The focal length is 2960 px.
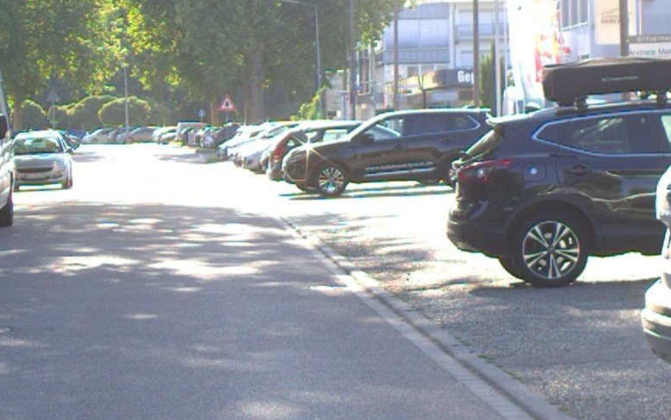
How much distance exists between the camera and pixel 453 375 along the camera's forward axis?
56.3ft

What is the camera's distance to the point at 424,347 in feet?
65.0

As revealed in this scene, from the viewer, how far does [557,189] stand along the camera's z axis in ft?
86.0

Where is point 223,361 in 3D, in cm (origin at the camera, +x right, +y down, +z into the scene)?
(-70, 93, 1838)

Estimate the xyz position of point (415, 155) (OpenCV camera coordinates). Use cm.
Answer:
(165, -109, 6091)

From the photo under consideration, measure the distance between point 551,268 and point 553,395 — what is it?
34.2 ft

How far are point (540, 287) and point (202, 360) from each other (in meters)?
8.09

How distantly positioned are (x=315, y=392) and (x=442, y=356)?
317cm

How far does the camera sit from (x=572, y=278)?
26.1 metres

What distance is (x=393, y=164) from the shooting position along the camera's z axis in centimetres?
6095

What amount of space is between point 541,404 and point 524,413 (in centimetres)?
57

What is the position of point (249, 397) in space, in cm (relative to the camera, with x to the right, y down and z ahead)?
(-46, 98, 1555)

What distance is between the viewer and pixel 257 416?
1449 cm

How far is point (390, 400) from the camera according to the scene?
50.9ft

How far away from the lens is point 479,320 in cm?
2190

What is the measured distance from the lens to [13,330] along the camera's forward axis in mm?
20859
